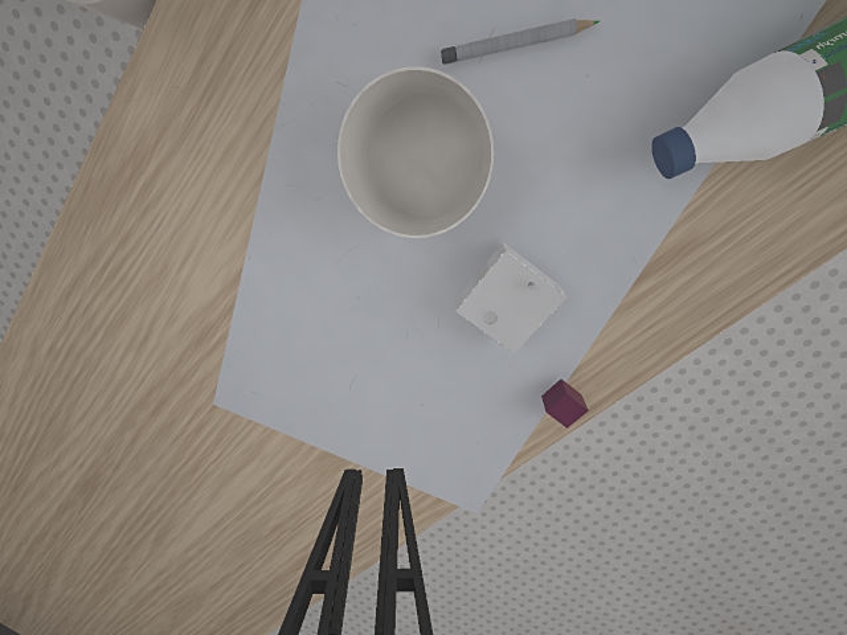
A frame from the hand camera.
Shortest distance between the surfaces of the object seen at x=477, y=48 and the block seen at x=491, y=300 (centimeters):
13.5 cm
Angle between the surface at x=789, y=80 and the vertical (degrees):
60 deg
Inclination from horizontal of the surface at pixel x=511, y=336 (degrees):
0 deg
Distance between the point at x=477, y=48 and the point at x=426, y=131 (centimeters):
6.3 cm
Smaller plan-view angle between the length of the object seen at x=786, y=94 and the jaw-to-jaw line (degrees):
27 deg
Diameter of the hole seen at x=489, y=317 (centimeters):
1.2 cm
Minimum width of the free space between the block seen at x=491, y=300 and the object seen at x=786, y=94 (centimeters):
10.4 cm
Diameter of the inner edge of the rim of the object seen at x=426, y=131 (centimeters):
9.8 cm
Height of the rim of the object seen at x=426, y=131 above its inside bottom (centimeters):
5.7 cm
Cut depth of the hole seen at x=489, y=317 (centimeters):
0.3 cm
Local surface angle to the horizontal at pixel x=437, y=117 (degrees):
0 deg
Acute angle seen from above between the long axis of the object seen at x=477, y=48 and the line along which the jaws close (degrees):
10 deg
